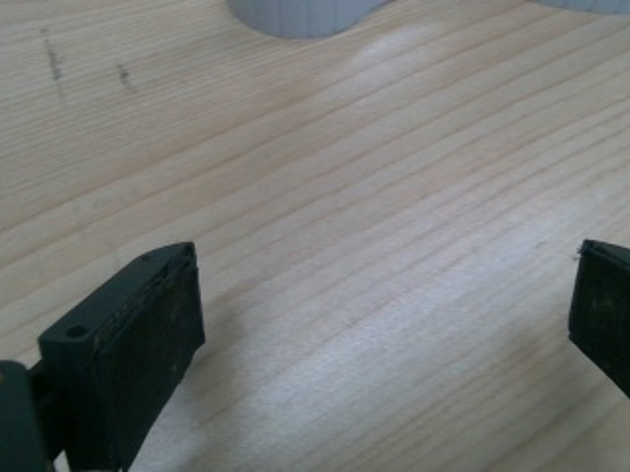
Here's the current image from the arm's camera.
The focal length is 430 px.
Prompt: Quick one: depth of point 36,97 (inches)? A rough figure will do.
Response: That's 6 inches.

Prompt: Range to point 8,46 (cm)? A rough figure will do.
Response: Roughly 16 centimeters.

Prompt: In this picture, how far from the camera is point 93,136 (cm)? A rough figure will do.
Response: Roughly 14 centimeters from the viewpoint.

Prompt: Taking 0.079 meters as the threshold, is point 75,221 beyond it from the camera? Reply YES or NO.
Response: YES

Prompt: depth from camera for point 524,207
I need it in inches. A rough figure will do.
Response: It's 5 inches away.

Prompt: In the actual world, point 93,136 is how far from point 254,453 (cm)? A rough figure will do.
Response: They're about 11 centimeters apart.

